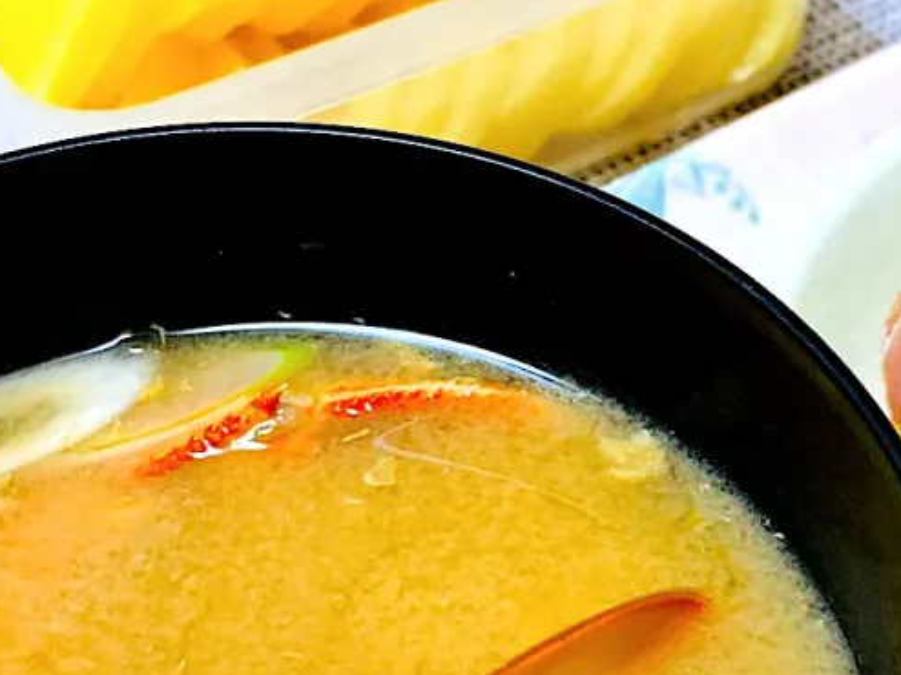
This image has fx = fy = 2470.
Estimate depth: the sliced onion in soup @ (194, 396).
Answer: 299 millimetres
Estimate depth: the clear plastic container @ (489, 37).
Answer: 352 millimetres
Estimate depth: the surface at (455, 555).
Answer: 286 millimetres
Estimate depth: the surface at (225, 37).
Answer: 355 millimetres
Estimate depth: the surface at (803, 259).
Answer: 328 millimetres
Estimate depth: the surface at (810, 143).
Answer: 356 millimetres
